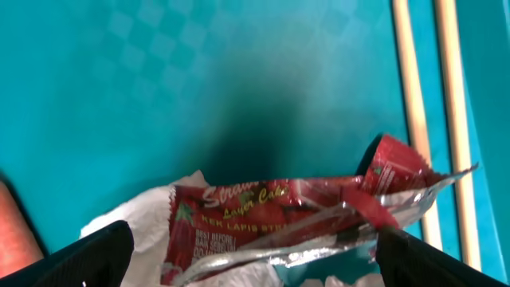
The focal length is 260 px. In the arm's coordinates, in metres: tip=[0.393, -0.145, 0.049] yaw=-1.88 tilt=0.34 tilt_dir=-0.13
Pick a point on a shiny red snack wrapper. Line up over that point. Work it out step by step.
Shiny red snack wrapper: pixel (287, 216)
Going straight down, the gripper lands at: (259, 199)
Gap right in the picture ≈ 0.015 m
Gap up in the picture ≈ -0.008 m
Picture right, in the arm's axes = (cos(yaw), sin(yaw)) = (cos(-1.88), sin(-1.88)) = (-0.304, -0.953)
Picture up, in the arm's axes = (-sin(yaw), cos(yaw)) = (0.953, -0.304)
Move = gap right · picture right + gap up · picture up = 0.015 · (-0.304, -0.953) + (-0.008) · (0.953, -0.304) = (-0.012, -0.012) m
New position = tip + move = (0.393, -0.145) + (-0.012, -0.012) = (0.381, -0.157) m
Length of the move = √((-0.012)² + (-0.012)²) = 0.017 m
Lined up already (within 0.02 m)? 0.017 < 0.02, so yes
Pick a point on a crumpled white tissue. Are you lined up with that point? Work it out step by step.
Crumpled white tissue: pixel (135, 219)
Going straight down, the gripper lands at: (259, 199)
Gap right in the picture ≈ -0.066 m
Gap up in the picture ≈ -0.012 m
Picture right, in the arm's axes = (cos(yaw), sin(yaw)) = (cos(-1.88), sin(-1.88)) = (-0.304, -0.953)
Picture up, in the arm's axes = (-sin(yaw), cos(yaw)) = (0.953, -0.304)
Move = gap right · picture right + gap up · picture up = -0.066 · (-0.304, -0.953) + (-0.012) · (0.953, -0.304) = (0.009, 0.067) m
New position = tip + move = (0.393, -0.145) + (0.009, 0.067) = (0.402, -0.078) m
Length of the move = √(0.009² + 0.067²) = 0.068 m
Lined up (within 0.02 m)? 0.068 ≥ 0.02, so no
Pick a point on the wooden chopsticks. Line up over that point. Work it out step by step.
Wooden chopsticks: pixel (414, 104)
Going straight down, the gripper lands at: (259, 199)
Gap right in the picture ≈ 0.077 m
Gap up in the picture ≈ 0.050 m
Picture right, in the arm's axes = (cos(yaw), sin(yaw)) = (cos(-1.88), sin(-1.88)) = (-0.304, -0.953)
Picture up, in the arm's axes = (-sin(yaw), cos(yaw)) = (0.953, -0.304)
Move = gap right · picture right + gap up · picture up = 0.077 · (-0.304, -0.953) + 0.050 · (0.953, -0.304) = (0.024, -0.089) m
New position = tip + move = (0.393, -0.145) + (0.024, -0.089) = (0.417, -0.234) m
Length of the move = √(0.024² + (-0.089)²) = 0.092 m
Lined up already (within 0.02 m)? 0.092 ≥ 0.02, so no
